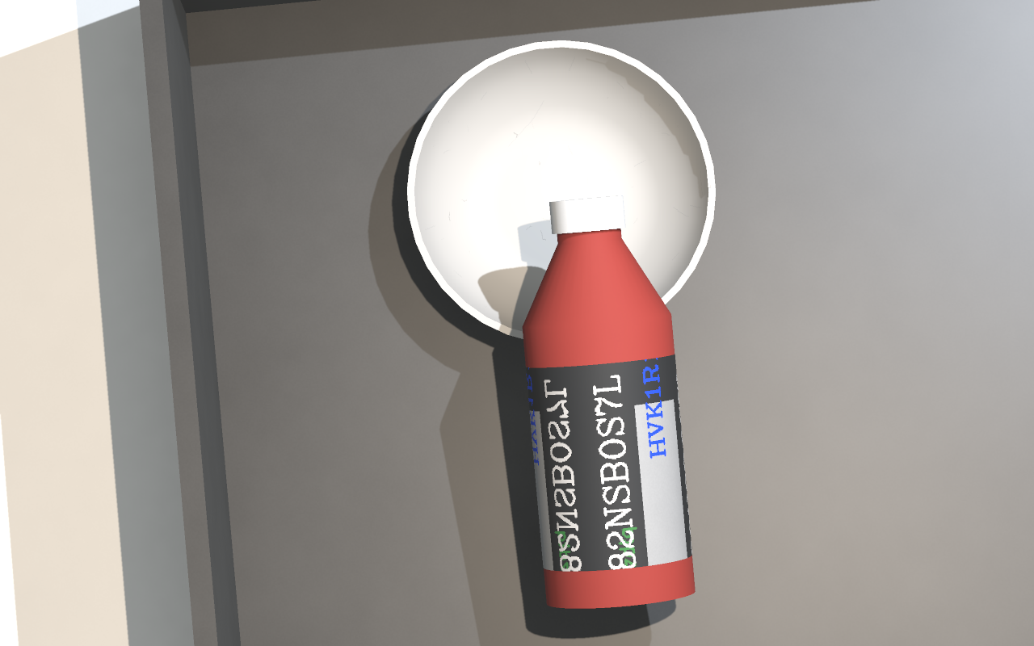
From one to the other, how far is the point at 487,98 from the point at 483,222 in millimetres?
53

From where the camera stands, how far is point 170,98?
136.6 centimetres

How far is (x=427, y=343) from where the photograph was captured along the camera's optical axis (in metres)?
1.470

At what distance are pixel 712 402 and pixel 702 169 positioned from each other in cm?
10.0

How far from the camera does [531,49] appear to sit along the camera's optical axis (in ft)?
4.765

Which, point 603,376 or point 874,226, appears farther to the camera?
point 874,226

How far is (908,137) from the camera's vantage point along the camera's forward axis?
4.863 ft

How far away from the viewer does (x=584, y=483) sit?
1.379 meters

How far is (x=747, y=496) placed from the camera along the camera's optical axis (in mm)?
1461

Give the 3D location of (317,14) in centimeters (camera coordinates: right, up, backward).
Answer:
(-8.6, 13.2, -149.0)

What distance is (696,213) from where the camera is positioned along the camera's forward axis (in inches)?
57.17

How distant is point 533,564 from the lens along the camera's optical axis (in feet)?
4.780

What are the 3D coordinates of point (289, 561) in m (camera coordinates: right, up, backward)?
(-0.096, -0.100, -1.457)

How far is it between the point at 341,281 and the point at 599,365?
0.491 ft

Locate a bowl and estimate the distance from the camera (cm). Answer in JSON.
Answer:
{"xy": [553, 151], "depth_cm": 147.7}

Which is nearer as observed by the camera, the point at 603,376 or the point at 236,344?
the point at 603,376

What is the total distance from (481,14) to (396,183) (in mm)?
82
